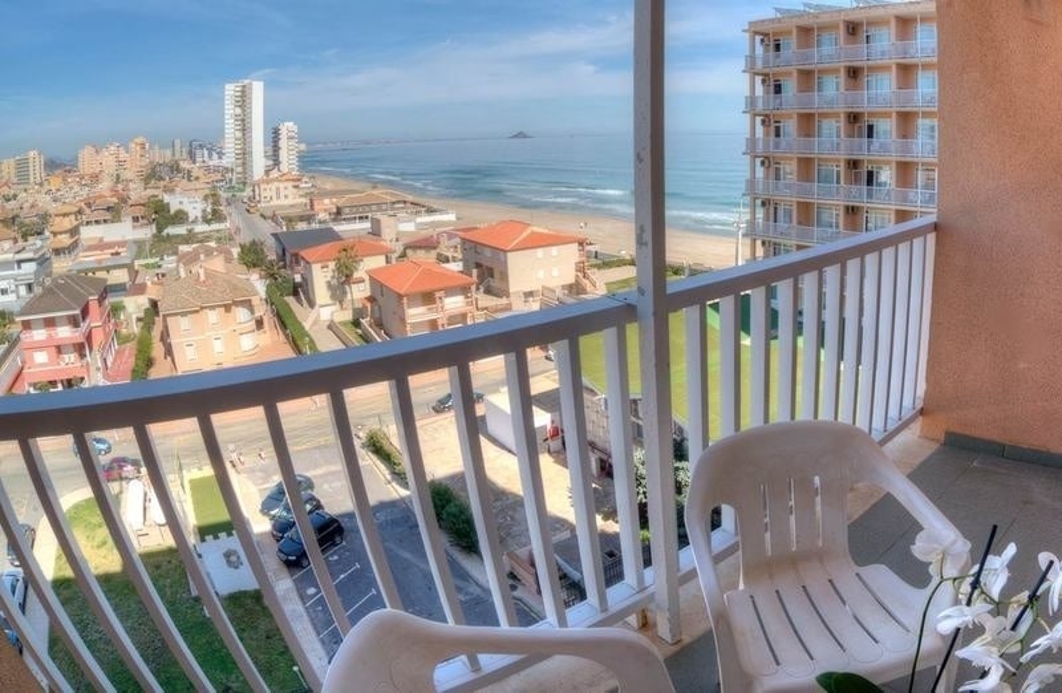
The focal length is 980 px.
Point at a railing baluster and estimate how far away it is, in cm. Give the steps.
Location: (580, 473)
Opposite edges: (564, 340), (599, 611)
Apparent size = √((599 - 564)² + (611 - 340)²) = 273 px
True size ≈ 74.6 cm
Distance from the camera = focal length · true size / apparent size = 980 · 74.6 / 273 = 267.8 cm
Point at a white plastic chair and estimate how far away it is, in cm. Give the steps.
Location: (433, 641)
Opposite edges: (337, 652), (656, 652)
Apparent size = 656 - 337 = 319 px
True size ≈ 59.3 cm
Distance from the camera = focal length · true size / apparent size = 980 · 59.3 / 319 = 182.2 cm
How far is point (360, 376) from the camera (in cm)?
222.8
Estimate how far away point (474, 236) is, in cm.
212.0
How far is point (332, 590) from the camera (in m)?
2.36
